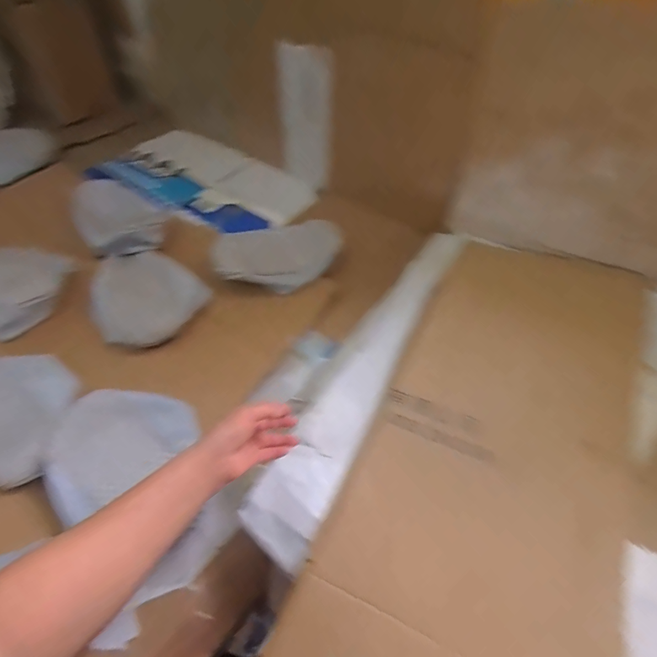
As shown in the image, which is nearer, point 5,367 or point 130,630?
point 130,630

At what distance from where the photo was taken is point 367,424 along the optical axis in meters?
0.672

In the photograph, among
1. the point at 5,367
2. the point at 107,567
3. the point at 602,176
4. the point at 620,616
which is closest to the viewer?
the point at 107,567

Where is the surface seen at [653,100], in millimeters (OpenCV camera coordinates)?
(501, -351, 634)

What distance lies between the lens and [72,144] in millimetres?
1526

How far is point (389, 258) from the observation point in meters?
1.015

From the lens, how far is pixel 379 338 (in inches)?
29.71

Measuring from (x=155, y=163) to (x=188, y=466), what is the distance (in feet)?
4.227

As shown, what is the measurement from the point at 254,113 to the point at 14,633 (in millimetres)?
1300

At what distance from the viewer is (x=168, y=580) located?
0.645 m

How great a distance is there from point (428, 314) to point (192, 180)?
3.189ft

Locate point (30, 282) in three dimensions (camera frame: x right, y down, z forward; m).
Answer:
(-0.625, -0.097, 0.875)

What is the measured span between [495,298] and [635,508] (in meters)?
0.392

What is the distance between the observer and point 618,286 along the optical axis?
747 mm

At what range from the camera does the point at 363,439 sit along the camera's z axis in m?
0.651

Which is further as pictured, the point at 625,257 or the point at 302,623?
the point at 625,257

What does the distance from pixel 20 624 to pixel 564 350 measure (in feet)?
2.530

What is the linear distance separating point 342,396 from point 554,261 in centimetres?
48.1

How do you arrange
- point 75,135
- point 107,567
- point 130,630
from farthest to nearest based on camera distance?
point 75,135, point 130,630, point 107,567

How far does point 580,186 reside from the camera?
77.0 cm

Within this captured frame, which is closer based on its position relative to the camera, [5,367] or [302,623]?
[302,623]

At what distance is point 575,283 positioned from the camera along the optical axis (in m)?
0.758

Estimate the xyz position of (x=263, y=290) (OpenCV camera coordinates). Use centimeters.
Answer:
(-14.7, -8.7, 94.9)
